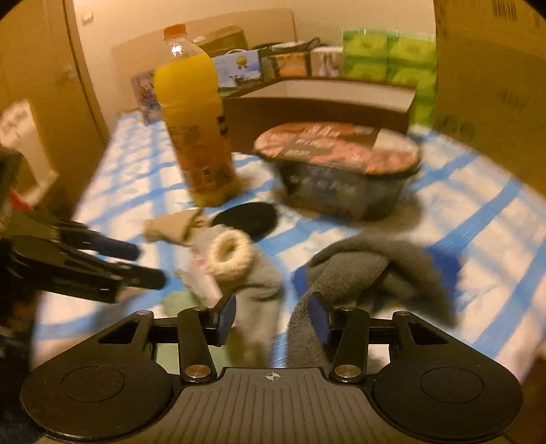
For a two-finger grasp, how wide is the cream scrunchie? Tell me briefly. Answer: roughly 4.0 cm
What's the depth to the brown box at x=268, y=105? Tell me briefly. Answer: It's roughly 38.4 cm from the lens.
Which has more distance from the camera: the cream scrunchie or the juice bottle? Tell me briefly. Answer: The juice bottle lies farther out.
